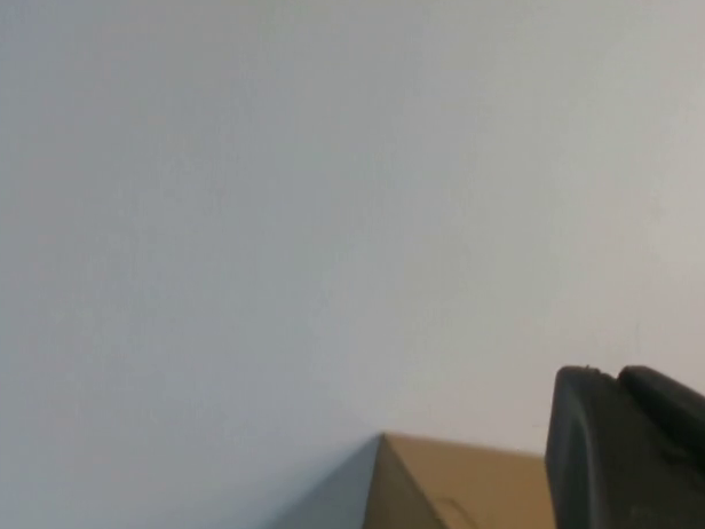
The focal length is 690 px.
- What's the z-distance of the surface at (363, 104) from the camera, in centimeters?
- Close to 53.6 cm.
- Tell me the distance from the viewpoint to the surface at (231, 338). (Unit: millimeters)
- Its depth is about 557 mm.
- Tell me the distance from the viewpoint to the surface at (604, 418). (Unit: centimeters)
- That's 9.6 cm.
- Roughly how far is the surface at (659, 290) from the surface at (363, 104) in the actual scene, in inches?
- Roughly 13.0 in in a straight line.
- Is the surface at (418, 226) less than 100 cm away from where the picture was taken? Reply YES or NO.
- YES
